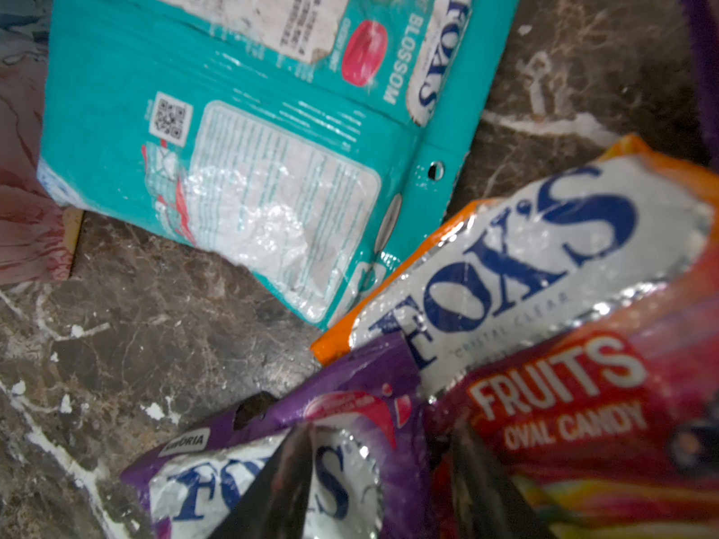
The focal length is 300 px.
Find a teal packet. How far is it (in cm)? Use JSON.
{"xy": [269, 130], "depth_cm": 9.2}
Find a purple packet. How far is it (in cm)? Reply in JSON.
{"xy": [191, 478], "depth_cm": 10.9}
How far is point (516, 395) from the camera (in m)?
0.075
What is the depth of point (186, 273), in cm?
14.4
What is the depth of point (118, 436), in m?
0.156
